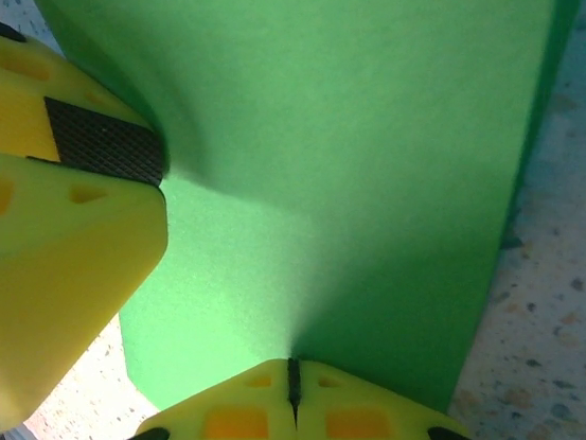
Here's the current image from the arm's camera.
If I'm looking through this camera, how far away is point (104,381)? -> 0.164 meters
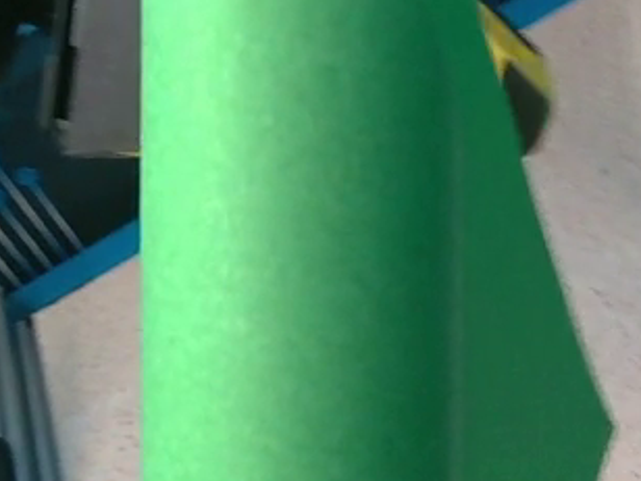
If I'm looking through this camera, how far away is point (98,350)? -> 0.675 meters
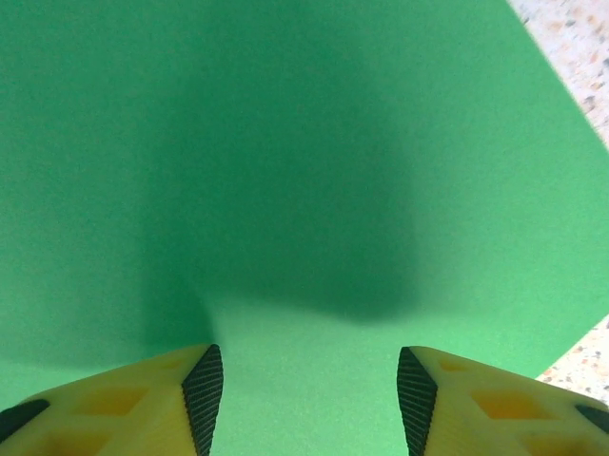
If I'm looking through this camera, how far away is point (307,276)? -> 0.099 meters
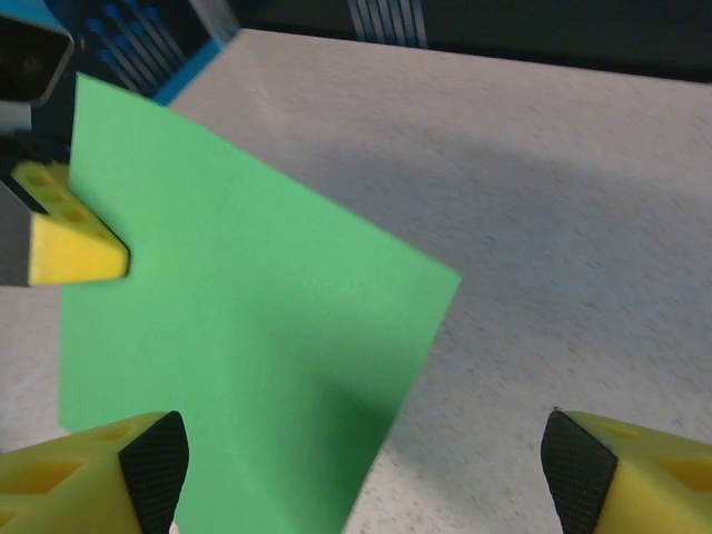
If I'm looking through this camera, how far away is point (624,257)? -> 0.376 meters
